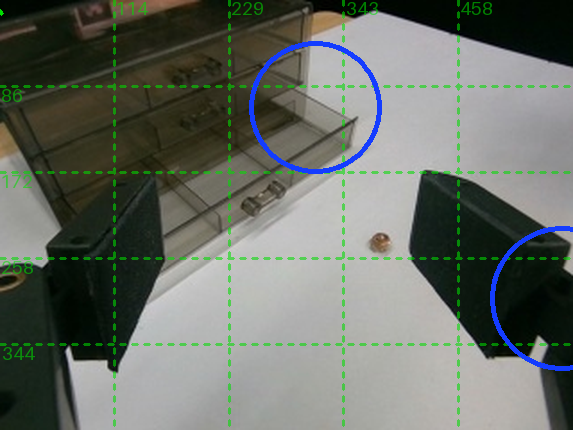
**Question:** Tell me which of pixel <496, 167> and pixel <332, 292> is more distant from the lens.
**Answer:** Pixel <496, 167>

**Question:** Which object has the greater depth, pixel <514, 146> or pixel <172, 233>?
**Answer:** Pixel <514, 146>

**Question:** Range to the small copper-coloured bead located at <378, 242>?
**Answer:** 264 mm

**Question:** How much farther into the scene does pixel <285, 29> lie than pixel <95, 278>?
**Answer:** 233 mm

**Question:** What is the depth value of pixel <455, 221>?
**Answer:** 93 mm

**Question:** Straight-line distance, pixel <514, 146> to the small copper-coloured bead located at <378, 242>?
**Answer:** 189 mm

